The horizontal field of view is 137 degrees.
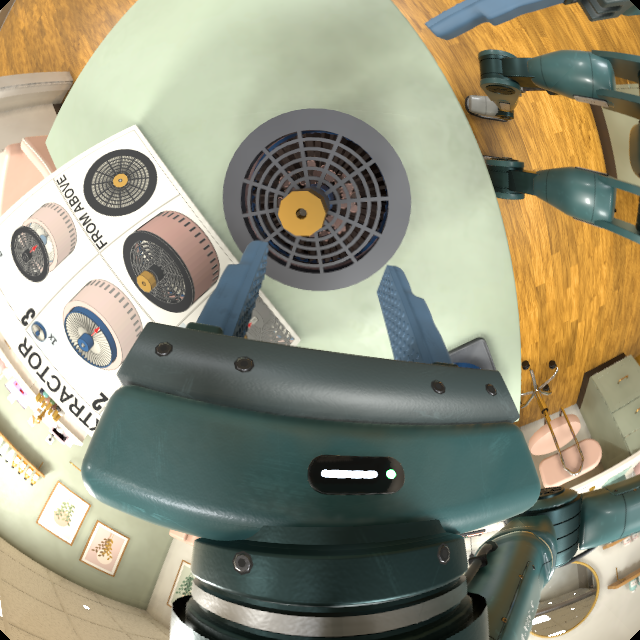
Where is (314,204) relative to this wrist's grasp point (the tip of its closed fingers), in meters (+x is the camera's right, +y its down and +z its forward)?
(-0.007, -0.053, 0.031)

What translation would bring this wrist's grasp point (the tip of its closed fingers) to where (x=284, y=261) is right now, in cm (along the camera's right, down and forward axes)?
(-3.9, -2.9, 11.2)

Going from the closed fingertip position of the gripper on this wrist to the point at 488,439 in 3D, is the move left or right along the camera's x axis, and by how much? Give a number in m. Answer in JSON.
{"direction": "right", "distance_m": 0.039}

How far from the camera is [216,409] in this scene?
0.05 metres

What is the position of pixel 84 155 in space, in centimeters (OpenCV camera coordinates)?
(-30.5, -21.3, 20.4)

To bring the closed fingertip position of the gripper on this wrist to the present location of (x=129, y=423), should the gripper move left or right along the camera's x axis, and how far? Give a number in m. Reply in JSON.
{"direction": "left", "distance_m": 0.041}

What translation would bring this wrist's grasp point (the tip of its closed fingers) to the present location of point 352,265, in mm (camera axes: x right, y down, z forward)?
(27, -20, 92)

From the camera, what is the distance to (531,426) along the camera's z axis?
159.4cm

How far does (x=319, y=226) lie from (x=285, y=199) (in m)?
0.03

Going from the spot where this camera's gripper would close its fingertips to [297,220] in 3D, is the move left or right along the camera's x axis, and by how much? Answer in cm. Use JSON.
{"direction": "left", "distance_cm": 2.0}

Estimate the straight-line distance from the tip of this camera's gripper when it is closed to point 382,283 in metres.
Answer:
0.03

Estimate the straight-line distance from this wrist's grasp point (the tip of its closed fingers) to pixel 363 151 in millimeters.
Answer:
142

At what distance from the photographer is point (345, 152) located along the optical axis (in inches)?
8.20

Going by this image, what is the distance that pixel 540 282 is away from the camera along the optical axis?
1.02 metres

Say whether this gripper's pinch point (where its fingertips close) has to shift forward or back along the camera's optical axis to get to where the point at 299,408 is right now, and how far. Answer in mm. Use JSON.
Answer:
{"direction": "back", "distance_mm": 95}

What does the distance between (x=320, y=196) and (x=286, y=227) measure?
1.37 inches

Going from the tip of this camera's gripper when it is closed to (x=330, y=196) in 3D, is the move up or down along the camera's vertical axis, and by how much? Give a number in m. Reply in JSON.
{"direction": "up", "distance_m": 0.080}

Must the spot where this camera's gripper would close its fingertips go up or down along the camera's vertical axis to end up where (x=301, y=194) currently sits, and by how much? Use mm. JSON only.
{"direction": "up", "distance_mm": 60}

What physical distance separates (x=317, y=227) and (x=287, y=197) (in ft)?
0.10

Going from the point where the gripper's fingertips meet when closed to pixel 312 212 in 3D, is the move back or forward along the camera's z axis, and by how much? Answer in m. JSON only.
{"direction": "forward", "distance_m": 0.034}
